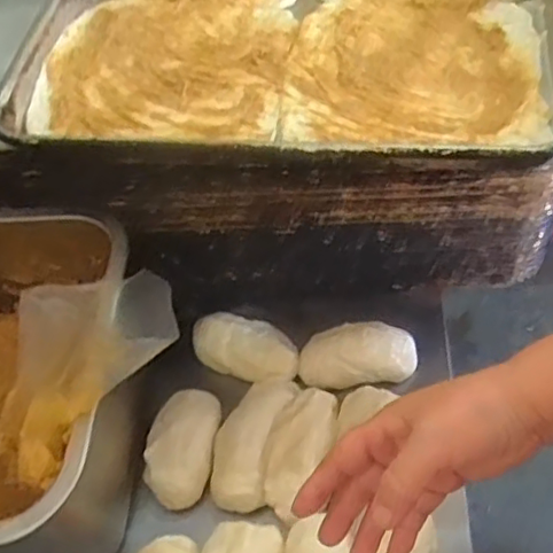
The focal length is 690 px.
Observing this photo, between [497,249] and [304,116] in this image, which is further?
[497,249]

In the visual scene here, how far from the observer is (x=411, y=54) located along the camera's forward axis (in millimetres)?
535

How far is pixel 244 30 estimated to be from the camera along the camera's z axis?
1.915ft

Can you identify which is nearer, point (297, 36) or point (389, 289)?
point (297, 36)

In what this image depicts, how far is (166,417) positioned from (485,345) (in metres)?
1.191

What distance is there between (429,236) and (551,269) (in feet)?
3.743

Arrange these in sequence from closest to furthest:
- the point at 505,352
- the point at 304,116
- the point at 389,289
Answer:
the point at 304,116, the point at 389,289, the point at 505,352

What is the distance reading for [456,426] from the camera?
329 millimetres

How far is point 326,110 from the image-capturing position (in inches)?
19.71

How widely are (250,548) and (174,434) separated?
116mm

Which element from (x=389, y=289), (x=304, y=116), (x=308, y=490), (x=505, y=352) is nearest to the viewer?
(x=308, y=490)

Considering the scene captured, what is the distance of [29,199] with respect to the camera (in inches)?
22.05

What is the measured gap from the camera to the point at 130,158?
1.638 feet

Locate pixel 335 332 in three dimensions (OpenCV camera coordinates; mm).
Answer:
(51, 48, 589)

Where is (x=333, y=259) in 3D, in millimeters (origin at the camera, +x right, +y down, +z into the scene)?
(50, -14, 603)

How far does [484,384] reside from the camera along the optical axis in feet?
1.131

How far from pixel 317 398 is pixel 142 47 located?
31.1cm

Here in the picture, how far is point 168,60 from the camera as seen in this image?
22.31 inches

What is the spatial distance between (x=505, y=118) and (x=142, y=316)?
28.1cm

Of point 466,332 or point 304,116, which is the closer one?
point 304,116

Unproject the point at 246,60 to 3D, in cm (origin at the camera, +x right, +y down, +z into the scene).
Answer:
(-2.1, -16.1, 55.0)

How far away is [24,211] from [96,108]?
3.96 inches

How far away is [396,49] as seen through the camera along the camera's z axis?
0.544 m
